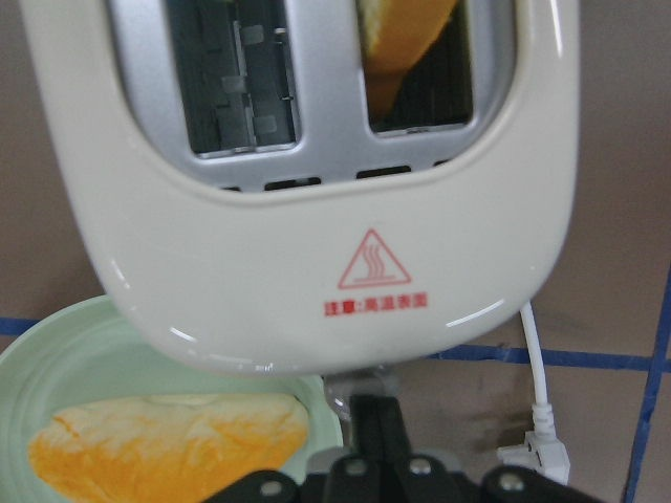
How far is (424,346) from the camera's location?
12.3 cm

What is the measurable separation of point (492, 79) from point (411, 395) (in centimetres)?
22.3

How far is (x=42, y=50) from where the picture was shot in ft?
0.34

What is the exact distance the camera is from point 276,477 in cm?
10.6

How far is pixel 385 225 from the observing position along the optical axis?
0.12 m

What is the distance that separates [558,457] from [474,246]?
234 mm

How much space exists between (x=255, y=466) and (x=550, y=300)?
0.20m

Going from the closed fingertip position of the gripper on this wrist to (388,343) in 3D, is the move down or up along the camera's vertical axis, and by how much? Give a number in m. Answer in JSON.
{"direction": "up", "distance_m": 0.036}

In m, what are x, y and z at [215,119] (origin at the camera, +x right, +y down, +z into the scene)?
(-0.035, -0.035, 0.134)

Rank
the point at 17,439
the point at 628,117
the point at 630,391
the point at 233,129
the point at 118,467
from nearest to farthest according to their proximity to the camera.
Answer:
the point at 233,129, the point at 118,467, the point at 17,439, the point at 628,117, the point at 630,391

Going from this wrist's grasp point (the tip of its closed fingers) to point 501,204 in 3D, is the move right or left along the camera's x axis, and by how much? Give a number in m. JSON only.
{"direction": "right", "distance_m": 0.028}

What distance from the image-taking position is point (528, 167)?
0.12 m

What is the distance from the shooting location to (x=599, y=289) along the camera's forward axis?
0.30m

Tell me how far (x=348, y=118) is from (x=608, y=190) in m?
0.24

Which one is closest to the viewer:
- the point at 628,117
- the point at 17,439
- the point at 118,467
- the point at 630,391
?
the point at 118,467

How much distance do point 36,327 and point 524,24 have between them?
252 mm

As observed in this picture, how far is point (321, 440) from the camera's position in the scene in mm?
283

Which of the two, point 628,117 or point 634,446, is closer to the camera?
point 628,117

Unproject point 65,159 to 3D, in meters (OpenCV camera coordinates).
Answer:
(-0.062, -0.020, 0.108)

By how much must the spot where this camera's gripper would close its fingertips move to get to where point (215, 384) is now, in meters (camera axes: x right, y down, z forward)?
(-0.082, 0.017, 0.114)

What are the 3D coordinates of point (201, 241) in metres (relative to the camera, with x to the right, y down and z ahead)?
(-0.032, -0.002, 0.112)

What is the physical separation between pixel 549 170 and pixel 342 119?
0.05 metres

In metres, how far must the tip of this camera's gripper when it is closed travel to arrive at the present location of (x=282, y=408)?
0.12

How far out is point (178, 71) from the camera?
11.1 centimetres

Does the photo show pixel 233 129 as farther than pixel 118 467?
No

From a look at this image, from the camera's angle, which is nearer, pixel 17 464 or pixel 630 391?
pixel 17 464

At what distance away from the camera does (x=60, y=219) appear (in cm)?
25.5
